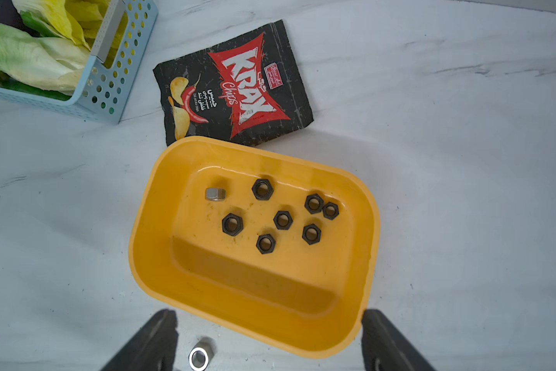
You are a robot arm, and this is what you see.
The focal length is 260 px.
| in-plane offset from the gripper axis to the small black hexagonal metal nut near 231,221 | 2.0 in to the left, 4.2 in down |
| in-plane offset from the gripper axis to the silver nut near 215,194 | 2.7 in to the left, 2.8 in down |
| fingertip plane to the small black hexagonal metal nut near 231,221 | 8.1 in |
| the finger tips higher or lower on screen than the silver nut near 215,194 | lower |
